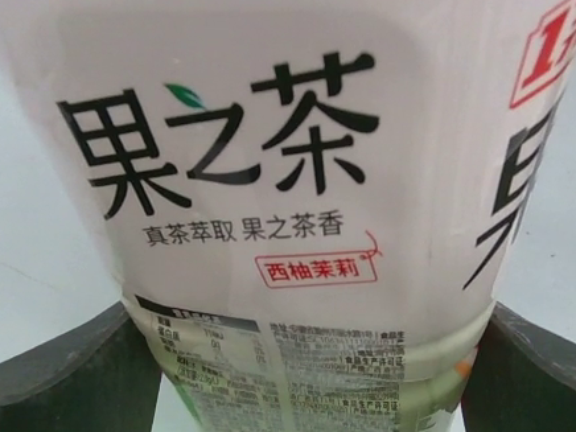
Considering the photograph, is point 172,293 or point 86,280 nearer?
point 172,293

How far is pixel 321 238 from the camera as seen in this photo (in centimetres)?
7.3

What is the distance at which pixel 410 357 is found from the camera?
91mm

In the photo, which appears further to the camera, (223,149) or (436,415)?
(436,415)

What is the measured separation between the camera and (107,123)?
66 mm

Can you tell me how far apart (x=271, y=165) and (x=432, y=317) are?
0.039m

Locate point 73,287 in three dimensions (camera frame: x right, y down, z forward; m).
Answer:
(-0.146, 0.049, 0.358)

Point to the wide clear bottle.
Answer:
(288, 176)

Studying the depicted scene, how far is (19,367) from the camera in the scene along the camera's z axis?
89 millimetres

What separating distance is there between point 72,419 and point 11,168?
1.251 ft

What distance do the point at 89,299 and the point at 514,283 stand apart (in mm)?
269

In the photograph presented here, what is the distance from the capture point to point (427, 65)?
0.056m

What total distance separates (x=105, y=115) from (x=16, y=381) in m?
0.047

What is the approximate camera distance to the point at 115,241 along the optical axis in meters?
0.082

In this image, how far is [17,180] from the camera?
1.343 feet

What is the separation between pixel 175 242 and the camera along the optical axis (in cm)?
7.9

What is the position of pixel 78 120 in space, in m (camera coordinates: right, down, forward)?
(-0.026, -0.012, 0.067)
